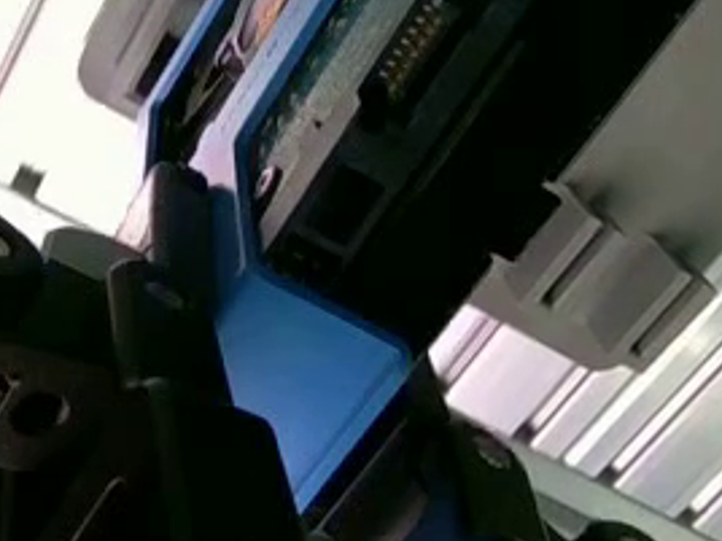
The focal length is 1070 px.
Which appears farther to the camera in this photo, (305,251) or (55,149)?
(55,149)

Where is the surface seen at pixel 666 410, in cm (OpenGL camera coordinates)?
(10.8, -5.1, -40.2)

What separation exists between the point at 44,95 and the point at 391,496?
0.231 m

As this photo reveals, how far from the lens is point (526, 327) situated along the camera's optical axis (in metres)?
0.369

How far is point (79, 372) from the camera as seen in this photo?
0.106m

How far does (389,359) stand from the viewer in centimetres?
12.8

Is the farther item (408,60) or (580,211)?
(580,211)

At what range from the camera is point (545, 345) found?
374 millimetres

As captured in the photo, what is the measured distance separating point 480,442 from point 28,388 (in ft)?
0.178

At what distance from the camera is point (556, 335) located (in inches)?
14.56

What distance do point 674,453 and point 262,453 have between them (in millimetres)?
345

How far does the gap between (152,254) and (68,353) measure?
2.6 centimetres

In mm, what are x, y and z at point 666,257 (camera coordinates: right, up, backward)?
(93, 3, -349)

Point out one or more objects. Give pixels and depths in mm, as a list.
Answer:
- blue bracket [313, 388]: 130 mm

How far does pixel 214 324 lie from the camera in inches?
4.54

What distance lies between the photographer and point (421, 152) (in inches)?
4.77

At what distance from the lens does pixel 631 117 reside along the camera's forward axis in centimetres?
33.9
